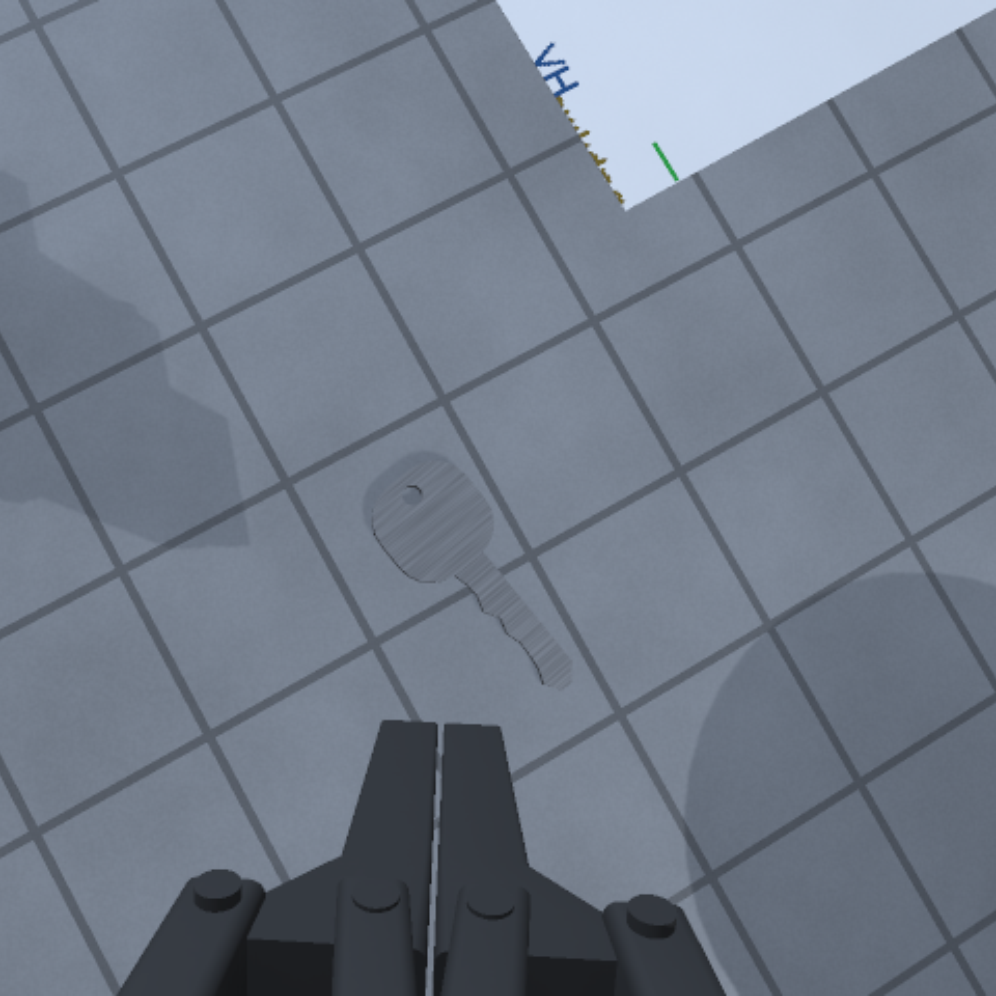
### If the hand keeps moving straight where it points, how far until the fingertips are level with the key?
Around 0.071 meters

### How should I move — left/right, up/down — so the gripper aims at the key?
Right by 0.002 meters; up by 0.010 meters

### Give the straight-line distance between the spot at 374,552 and the tool tip.
Around 0.073 meters

